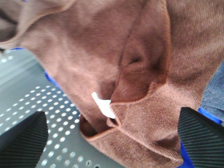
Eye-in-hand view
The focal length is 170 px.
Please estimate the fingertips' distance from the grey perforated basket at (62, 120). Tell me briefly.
About 12.7 cm straight-line.
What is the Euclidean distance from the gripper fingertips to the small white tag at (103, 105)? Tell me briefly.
4.7 cm away.
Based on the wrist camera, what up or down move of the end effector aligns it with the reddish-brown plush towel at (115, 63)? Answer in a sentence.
Jog 2.5 cm up.
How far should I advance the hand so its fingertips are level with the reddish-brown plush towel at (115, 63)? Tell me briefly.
Looks like 5.8 cm.
